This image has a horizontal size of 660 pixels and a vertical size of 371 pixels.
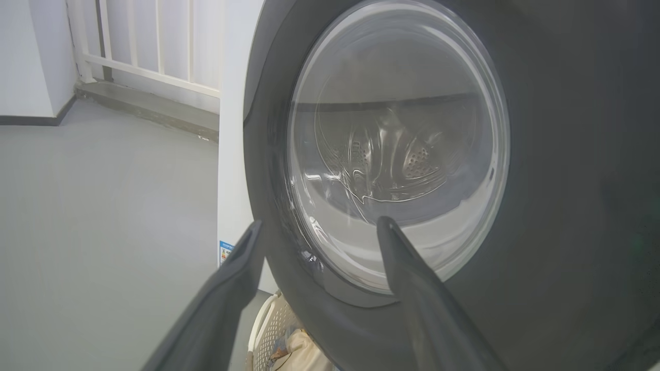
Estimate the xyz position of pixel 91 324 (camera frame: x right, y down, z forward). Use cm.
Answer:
(-48.4, 25.3, 49.1)

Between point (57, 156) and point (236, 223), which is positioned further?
point (57, 156)

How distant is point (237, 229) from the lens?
550mm

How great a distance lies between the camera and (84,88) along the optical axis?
1.388 meters

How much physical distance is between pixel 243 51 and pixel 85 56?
68.68 inches

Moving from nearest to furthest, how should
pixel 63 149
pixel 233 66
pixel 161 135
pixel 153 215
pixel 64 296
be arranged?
pixel 233 66
pixel 64 296
pixel 153 215
pixel 63 149
pixel 161 135

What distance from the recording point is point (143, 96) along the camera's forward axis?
151.0cm

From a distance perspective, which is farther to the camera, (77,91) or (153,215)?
(77,91)

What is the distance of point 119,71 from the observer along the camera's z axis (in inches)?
60.04

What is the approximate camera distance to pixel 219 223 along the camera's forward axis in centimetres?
55.7

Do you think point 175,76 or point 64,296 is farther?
point 175,76

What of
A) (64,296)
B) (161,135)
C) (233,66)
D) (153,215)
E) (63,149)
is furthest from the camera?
(161,135)

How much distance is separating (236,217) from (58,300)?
1.388 feet

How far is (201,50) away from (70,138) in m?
0.732

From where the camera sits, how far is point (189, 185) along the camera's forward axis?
3.233 feet

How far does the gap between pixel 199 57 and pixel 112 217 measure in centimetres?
98.4

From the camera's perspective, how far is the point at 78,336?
1.536ft

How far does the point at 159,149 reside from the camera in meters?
1.176

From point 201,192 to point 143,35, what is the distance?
105.1cm

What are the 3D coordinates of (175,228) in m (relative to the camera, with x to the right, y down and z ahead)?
(-0.477, 0.089, 0.775)

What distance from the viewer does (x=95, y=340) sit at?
1.545ft

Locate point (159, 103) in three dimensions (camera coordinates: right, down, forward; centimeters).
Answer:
(-102.1, -57.7, 148.3)

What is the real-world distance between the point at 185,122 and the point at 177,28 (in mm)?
472
